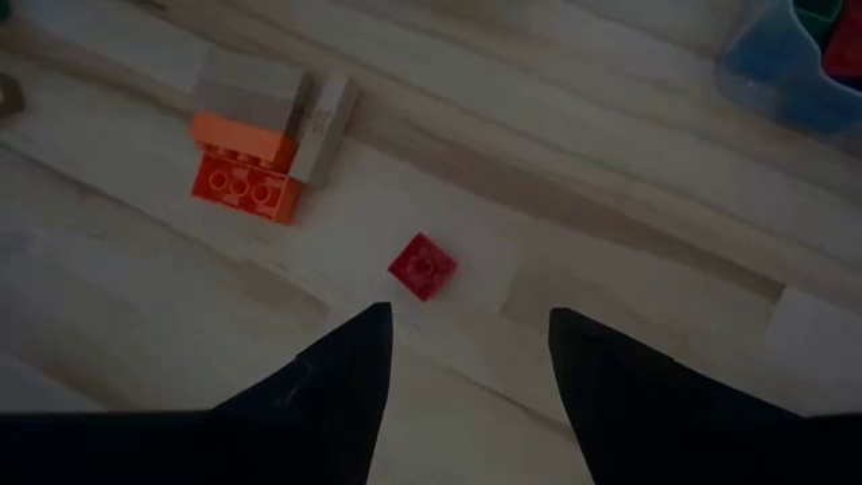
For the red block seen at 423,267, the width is 3.3 centimeters.
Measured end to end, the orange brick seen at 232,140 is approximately 6.9 centimeters.
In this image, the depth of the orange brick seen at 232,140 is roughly 28.2 centimeters.
